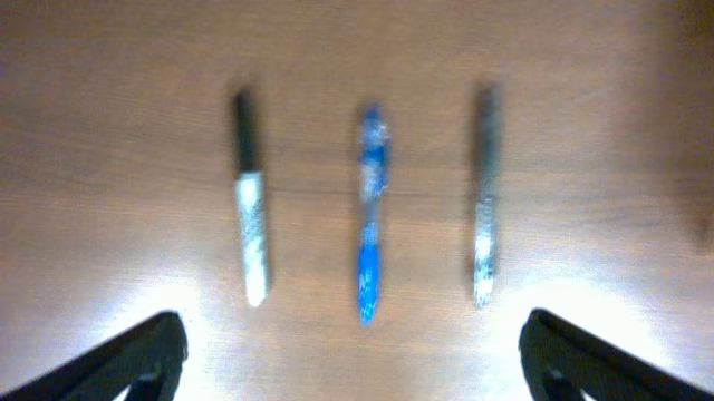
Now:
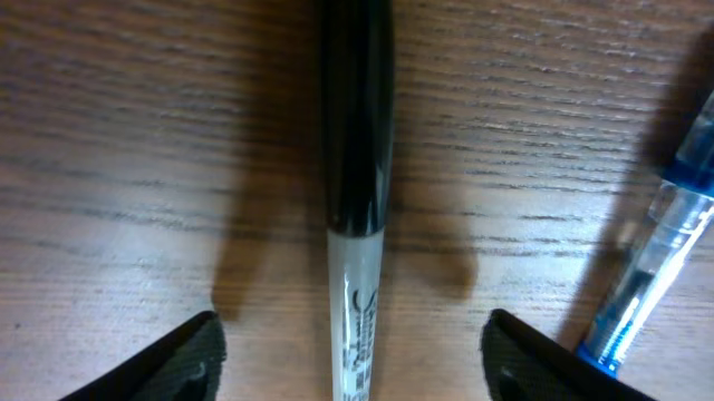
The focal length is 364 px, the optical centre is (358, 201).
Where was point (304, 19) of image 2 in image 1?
[236, 109]
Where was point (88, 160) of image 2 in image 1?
[168, 155]
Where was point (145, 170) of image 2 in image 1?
[185, 158]
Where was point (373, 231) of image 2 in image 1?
[255, 171]
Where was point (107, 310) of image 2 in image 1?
[162, 220]
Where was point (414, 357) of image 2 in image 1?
[291, 251]
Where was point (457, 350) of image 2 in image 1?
[311, 248]
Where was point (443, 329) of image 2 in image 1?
[302, 235]
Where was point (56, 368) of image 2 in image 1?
[135, 252]
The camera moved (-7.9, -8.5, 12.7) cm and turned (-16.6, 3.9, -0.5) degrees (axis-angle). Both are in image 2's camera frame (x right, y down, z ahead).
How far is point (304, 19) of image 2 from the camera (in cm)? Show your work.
Same point in image 1: (236, 109)
Lens distortion: small
Corrected for the turn = (236, 109) rotated by (16.6, -3.9, 0.5) degrees = (191, -22)
Shift in x = 191 − 304 = -113 px
Pixels from centre = 191 − 358 = -167 px
Depth = (focal length × move right − pixels from centre × move ahead) ÷ shift = (364 × (-7.9) − (-167) × 12.7) ÷ (-113) = (-2875.6 − (-2120.9)) ÷ (-113) = -754.7 ÷ (-113) = 6.7 cm
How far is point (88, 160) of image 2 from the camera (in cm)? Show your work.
Same point in image 1: (168, 155)
Lens distortion: small
Corrected for the turn = (168, 155) rotated by (16.6, -3.9, 0.5) degrees = (118, 34)
Shift in y = 34 − 160 = -126 px
Pixels from centre = 34 − 201 = -167 px
Depth = (focal length × move down − pixels from centre × move ahead) ÷ shift = (364 × (-8.5) − (-167) × 12.7) ÷ (-126) = (-3094 − (-2120.9)) ÷ (-126) = -973.1 ÷ (-126) = 7.7 cm
